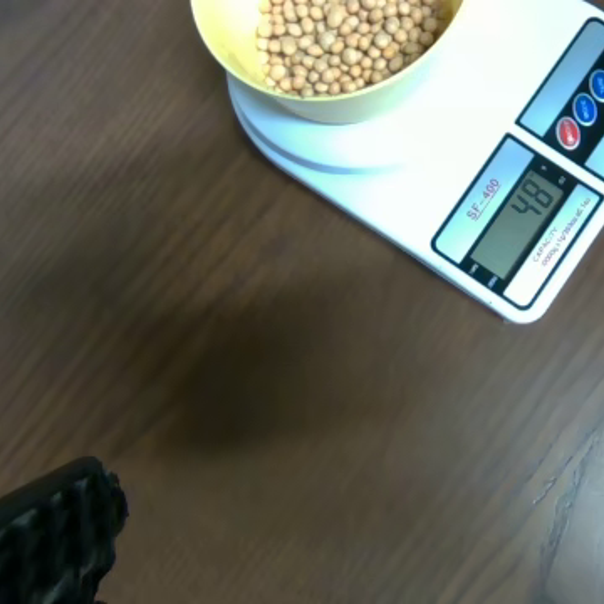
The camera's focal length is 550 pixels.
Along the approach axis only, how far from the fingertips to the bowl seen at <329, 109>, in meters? 0.168 m
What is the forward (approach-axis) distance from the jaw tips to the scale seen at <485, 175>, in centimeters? 18.8 cm
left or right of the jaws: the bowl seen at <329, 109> left
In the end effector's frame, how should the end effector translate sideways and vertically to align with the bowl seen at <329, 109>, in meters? left 0.020 m / up 0.045 m
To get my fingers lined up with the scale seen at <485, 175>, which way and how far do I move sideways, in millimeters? right 51 mm
